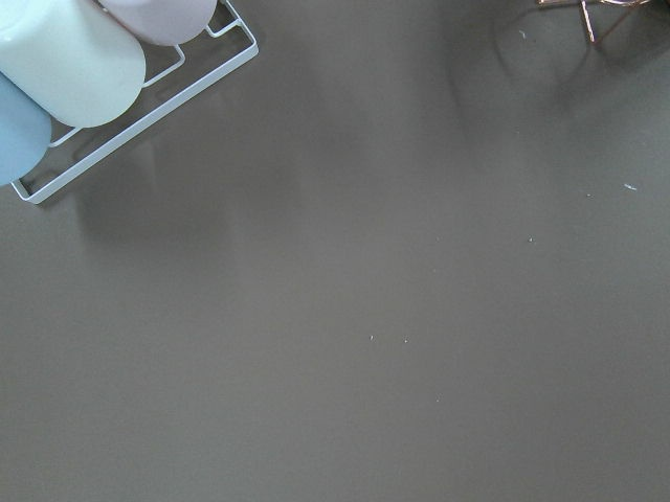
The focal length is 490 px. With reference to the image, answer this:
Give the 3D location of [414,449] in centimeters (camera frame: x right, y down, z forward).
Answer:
(6.1, 15.1, 37.6)

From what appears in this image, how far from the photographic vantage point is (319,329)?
1.270 ft

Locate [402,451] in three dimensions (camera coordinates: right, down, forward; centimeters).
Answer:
(5.2, 15.3, 37.6)

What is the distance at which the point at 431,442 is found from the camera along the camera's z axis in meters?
0.38

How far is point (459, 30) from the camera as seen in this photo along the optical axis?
41.7 cm

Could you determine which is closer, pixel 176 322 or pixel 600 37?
pixel 176 322

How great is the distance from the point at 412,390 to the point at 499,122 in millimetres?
232

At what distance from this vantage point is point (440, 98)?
0.41 metres

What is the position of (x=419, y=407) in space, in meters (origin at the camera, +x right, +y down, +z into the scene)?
(0.065, 0.120, 0.380)

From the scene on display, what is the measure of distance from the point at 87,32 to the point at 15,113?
7.0cm

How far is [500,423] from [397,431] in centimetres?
8.1

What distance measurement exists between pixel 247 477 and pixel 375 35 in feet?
1.23

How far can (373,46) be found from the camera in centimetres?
41.5

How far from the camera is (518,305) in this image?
1.277 ft

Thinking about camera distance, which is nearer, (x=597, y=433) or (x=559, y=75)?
(x=597, y=433)

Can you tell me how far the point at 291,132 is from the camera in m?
0.41

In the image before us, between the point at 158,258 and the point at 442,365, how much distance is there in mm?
242

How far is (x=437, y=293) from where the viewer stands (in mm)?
390

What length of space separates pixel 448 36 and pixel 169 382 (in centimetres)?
36.8

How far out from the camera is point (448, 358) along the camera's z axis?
0.38 metres
